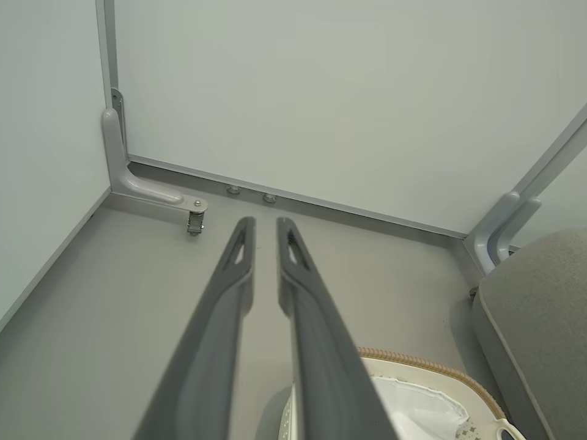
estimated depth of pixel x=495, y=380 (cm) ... 58
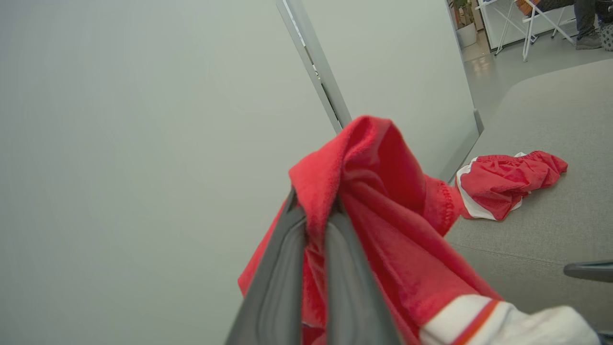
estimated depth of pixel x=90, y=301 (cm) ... 39
